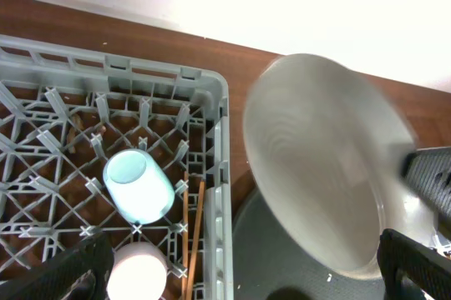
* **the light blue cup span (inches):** 3.7
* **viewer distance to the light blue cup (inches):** 11.8
